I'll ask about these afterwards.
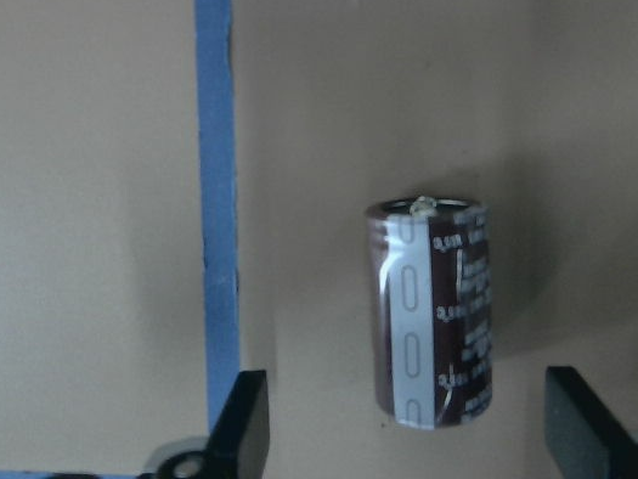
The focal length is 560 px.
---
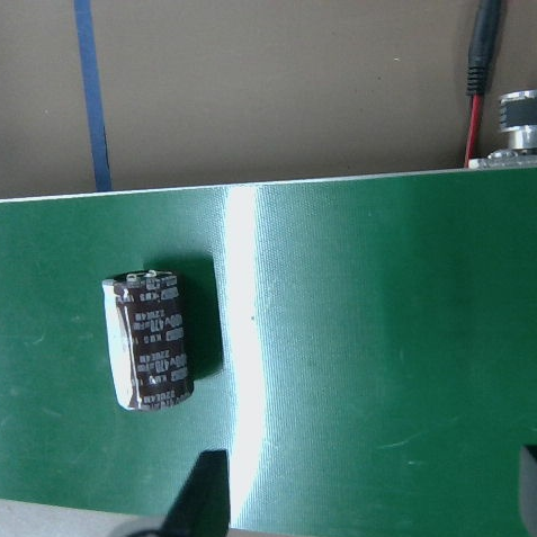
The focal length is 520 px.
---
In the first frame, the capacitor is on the right.
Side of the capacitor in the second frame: left.
